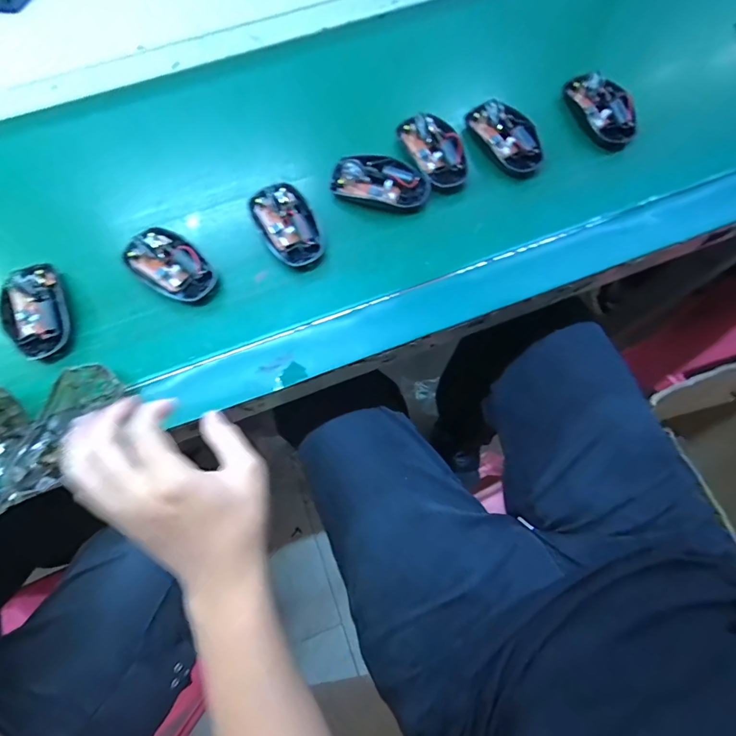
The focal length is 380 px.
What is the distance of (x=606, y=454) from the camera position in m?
0.413

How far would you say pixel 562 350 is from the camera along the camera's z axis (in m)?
0.461

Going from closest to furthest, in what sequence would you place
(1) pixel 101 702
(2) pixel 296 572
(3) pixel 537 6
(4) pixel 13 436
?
(4) pixel 13 436 → (1) pixel 101 702 → (3) pixel 537 6 → (2) pixel 296 572

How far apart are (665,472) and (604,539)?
0.308 feet

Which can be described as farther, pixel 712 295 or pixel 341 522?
pixel 712 295

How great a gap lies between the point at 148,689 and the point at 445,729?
33.2cm

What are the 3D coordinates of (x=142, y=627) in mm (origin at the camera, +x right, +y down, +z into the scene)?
(-259, 298, 441)

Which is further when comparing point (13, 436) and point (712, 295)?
point (712, 295)

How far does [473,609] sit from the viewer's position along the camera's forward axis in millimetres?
382

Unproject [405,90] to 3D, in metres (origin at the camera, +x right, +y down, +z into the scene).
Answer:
(0.097, -0.722, 0.994)

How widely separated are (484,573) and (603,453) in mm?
181

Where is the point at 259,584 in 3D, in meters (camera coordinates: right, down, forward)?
(-0.078, 0.156, 0.275)

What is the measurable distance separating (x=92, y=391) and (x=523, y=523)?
48.0 cm

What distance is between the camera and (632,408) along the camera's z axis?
0.452 metres

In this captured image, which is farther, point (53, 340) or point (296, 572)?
point (296, 572)

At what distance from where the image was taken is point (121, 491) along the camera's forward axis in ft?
0.830

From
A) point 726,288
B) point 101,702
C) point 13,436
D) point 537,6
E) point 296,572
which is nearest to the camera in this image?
point 13,436

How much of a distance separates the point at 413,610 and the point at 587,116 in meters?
0.563

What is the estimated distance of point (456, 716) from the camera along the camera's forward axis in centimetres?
35.2

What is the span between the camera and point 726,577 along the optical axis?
0.356 m

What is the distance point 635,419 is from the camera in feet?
1.448

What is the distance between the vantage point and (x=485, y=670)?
1.168 ft

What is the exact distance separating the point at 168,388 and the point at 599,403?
1.519ft
